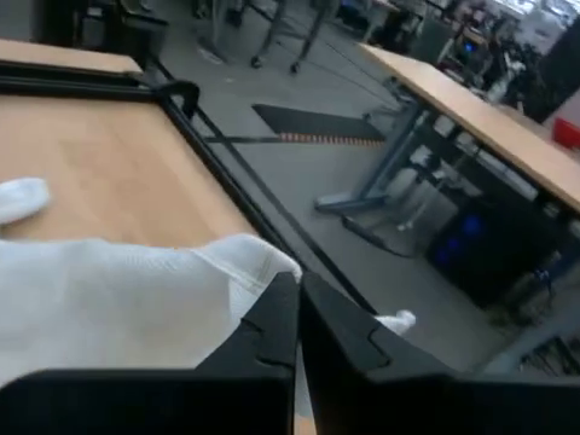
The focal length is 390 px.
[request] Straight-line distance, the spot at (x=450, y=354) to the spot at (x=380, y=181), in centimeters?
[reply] 117.8cm.
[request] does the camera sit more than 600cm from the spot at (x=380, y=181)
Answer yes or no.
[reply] No.
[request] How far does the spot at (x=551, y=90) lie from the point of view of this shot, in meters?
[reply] 3.022m.
